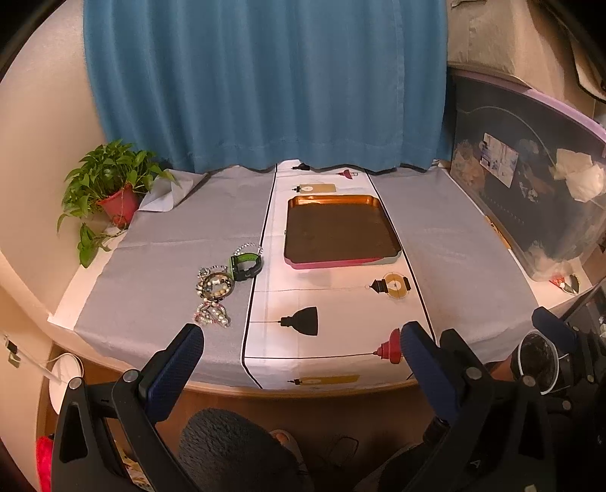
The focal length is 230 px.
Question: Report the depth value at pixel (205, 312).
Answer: Around 41.3 cm

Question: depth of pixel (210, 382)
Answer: Around 40.4 cm

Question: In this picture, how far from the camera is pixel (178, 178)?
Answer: Around 68.5 cm

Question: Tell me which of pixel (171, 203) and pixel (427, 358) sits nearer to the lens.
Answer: Pixel (427, 358)

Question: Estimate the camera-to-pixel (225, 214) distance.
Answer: Around 64.2 cm

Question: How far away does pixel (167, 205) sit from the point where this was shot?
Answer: Around 69.1 cm

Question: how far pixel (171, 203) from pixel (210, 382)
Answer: Around 58.6 cm

